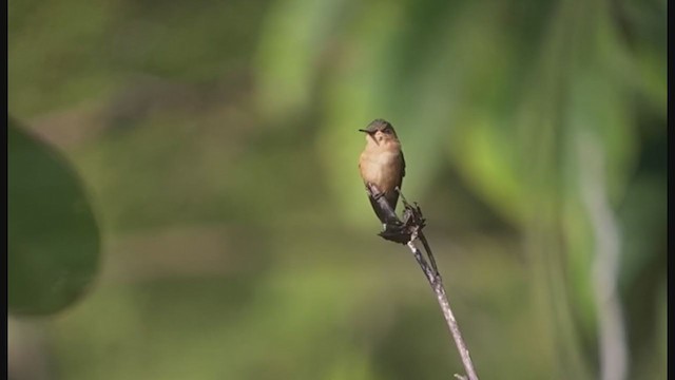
| the bird perched on stem breadth | 0.024 m |
